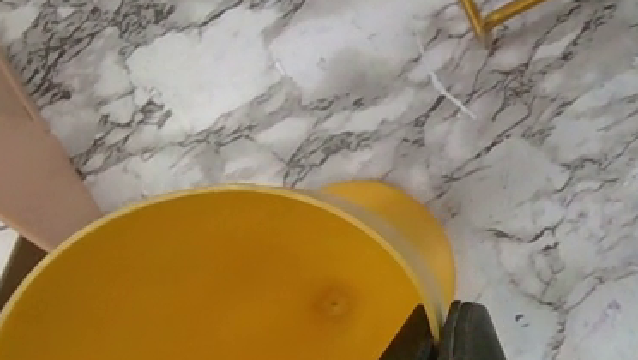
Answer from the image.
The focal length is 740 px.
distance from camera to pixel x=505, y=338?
29 centimetres
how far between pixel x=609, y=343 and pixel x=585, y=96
10 centimetres
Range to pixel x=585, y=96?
29 centimetres
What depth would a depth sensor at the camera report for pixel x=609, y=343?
28 centimetres
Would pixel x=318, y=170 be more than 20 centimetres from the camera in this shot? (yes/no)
yes
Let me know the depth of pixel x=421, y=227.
29 centimetres
